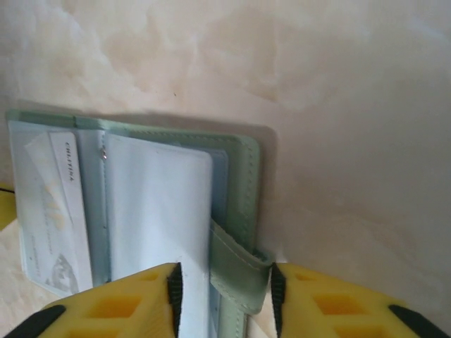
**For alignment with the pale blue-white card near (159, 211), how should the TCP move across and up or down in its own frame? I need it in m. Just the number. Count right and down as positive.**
[-0.028, -0.007]

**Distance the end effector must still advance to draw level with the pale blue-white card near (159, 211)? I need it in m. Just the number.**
0.029

